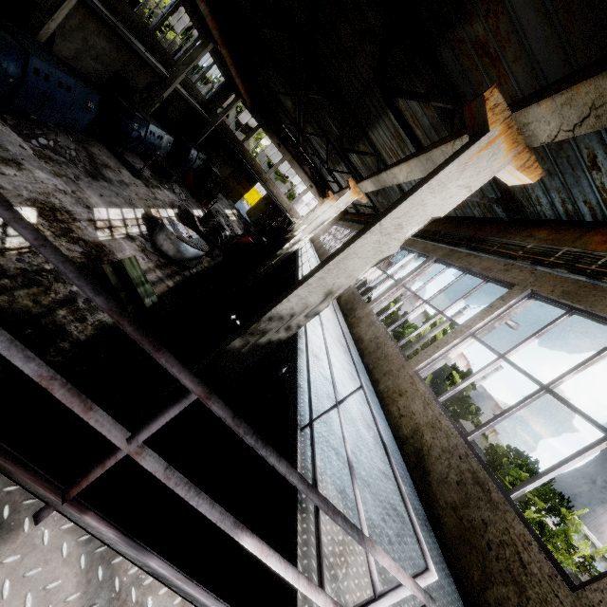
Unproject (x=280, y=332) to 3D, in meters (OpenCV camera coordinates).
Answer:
(-0.33, 0.41, 4.32)

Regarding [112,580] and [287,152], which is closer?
[112,580]

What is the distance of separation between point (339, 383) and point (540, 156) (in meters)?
6.03

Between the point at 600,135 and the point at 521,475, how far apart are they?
61.0 ft

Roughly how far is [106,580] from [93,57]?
83.4ft

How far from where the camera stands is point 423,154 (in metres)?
6.05

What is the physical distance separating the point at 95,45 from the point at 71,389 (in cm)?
2471

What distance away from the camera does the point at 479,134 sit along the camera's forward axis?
3.81m

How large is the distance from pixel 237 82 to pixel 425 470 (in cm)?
3068

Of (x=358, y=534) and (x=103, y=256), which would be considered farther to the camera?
(x=103, y=256)

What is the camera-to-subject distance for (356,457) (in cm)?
320

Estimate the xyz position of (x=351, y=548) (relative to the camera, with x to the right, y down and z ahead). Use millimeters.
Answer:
(325, 1661, 2057)

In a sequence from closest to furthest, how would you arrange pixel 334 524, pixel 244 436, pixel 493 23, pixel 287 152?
pixel 244 436 → pixel 334 524 → pixel 493 23 → pixel 287 152

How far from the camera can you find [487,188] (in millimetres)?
8289

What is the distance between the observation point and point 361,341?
8547 millimetres

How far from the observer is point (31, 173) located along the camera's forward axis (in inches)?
342

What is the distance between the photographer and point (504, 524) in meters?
3.23

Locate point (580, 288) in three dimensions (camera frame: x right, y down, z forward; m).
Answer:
(4.48, -0.24, 4.90)

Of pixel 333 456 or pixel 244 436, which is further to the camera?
pixel 333 456

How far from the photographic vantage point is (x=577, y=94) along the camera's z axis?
2.77 metres

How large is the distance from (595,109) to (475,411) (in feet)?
273

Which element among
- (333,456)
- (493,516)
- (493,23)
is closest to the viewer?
(333,456)

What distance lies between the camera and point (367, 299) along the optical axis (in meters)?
63.7
